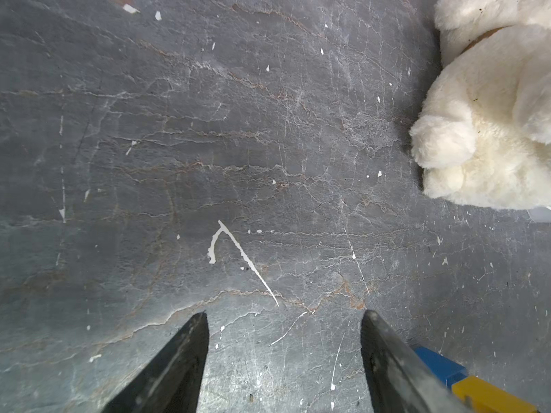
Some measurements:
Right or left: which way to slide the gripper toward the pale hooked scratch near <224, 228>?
The answer is left.

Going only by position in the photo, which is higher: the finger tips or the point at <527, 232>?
In the photo, the point at <527, 232> appears higher than the finger tips.

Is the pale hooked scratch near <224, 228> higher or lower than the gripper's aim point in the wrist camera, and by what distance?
0.1 inches up.

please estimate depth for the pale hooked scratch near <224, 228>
Roughly 5.9 inches from the viewpoint.

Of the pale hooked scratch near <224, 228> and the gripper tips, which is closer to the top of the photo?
The pale hooked scratch near <224, 228> is closer to the top edge than the gripper tips.

